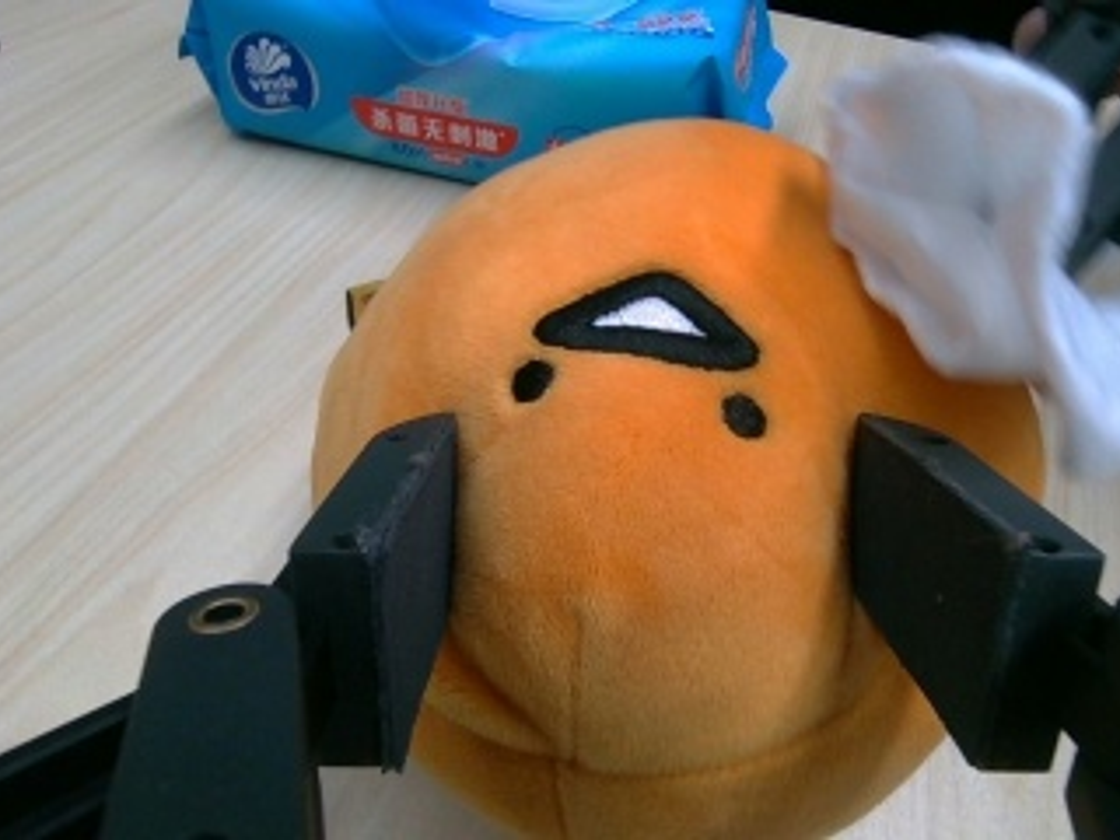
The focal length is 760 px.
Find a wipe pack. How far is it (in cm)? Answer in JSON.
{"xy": [435, 85], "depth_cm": 25.4}
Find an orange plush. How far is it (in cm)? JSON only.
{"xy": [652, 341], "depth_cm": 9.5}
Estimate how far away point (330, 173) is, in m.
0.288
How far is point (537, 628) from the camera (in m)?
0.086
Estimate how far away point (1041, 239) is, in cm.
9.1
